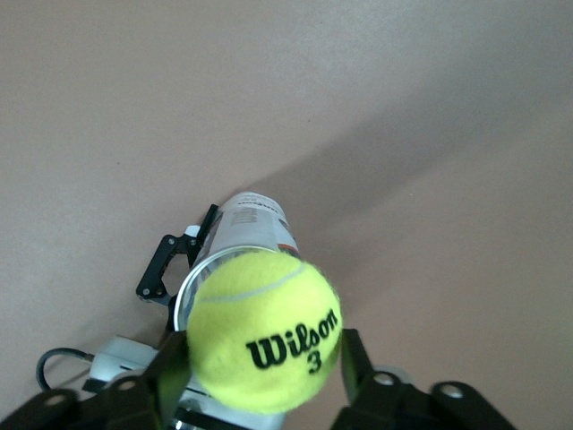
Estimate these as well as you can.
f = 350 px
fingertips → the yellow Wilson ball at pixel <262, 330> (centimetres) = 4.3
